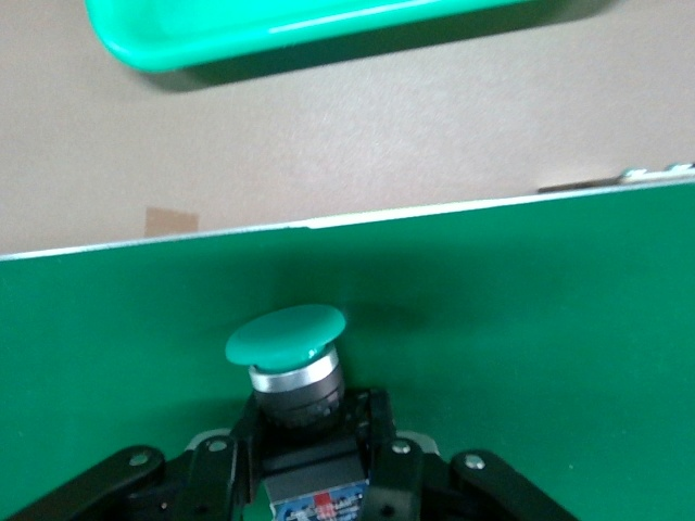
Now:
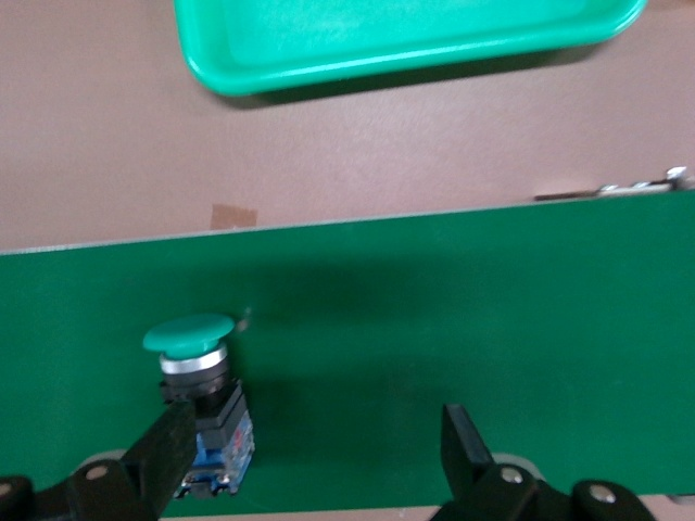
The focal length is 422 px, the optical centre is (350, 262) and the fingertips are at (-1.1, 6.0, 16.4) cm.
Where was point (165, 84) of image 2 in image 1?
[83, 63]
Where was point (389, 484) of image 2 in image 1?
out of view
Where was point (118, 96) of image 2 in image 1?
[28, 79]
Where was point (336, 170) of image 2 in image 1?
[290, 163]
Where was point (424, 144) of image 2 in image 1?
[397, 128]
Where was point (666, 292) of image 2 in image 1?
out of view
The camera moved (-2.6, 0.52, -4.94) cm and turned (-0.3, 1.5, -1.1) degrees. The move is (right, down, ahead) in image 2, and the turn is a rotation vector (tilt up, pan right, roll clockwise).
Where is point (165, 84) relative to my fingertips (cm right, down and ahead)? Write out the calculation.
Match in image 1: (83, 63)
Lens distortion: small
Corrected for the turn = (83, 63) rotated by (0.3, -1.5, 1.1) degrees = (71, 52)
Parallax in x = 71 - 165 = -94 px
Pixels from centre = 71 - 350 = -279 px
Depth = (focal length * move right - pixels from centre * move ahead) / parallax = (422 * (-2.6) - (-279) * (-4.94)) / (-94) = (-1097.2 - 1378.26) / (-94) = -2475.46 / (-94) = 26.3 cm
Right of the camera: about -11.7 cm
Down from the camera: about -11.3 cm
Offset = (right, down, depth) - fingertips = (-11.7, -11.3, 26.3) - (-1.1, 6.0, 16.4) = (-10.6, -17.3, 9.9) cm
Between the fingers? no
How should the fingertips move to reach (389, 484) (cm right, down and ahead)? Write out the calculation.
Match in image 1: out of view, so can't triangulate
Depth: about 21.1 cm
Right of the camera = (x - centre x) * depth / focal length = (389 - 350) * 21.1 / 422 = 2.0 cm
Down from the camera = (y - centre y) * depth / focal length = (484 - 262) * 21.1 / 422 = 11.1 cm
Offset = (right, down, depth) - fingertips = (2.0, 11.1, 21.1) - (-1.1, 6.0, 16.4) = (3.1, 5.1, 4.7) cm
Between the fingers? no
